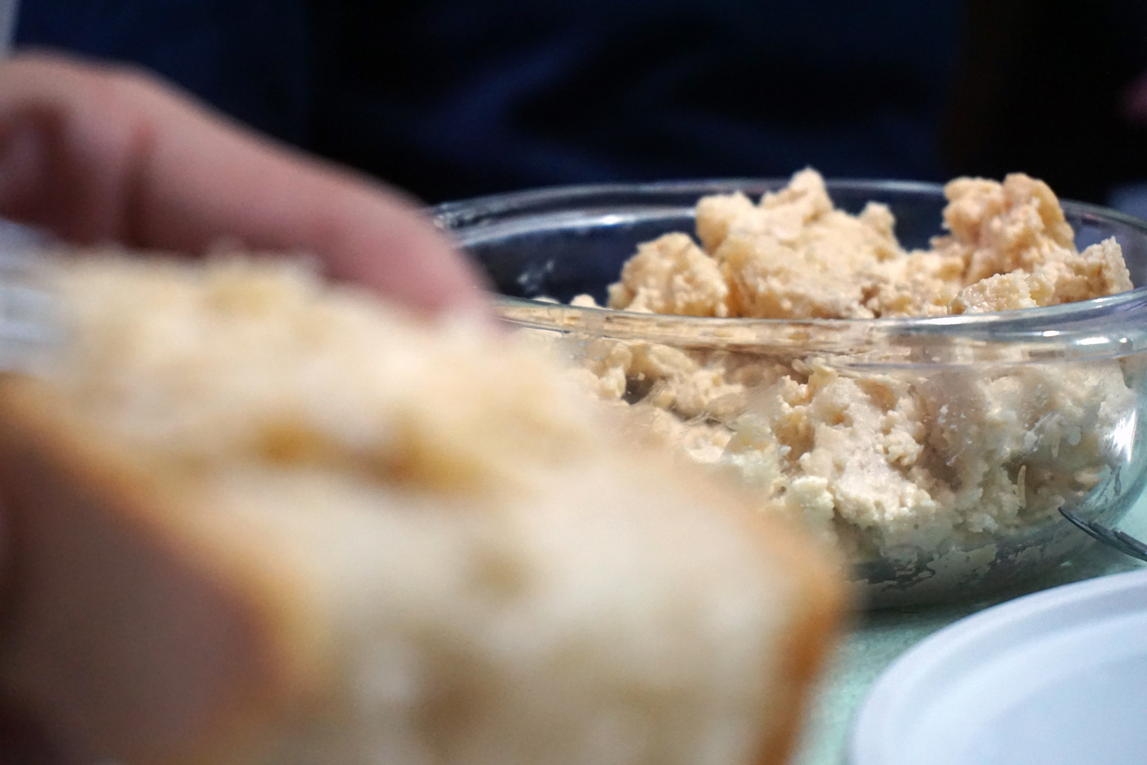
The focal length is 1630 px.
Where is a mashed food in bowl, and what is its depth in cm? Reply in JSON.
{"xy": [868, 417], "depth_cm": 36.8}
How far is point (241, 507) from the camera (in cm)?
21.2
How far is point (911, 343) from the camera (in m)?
0.357
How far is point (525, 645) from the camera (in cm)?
21.3
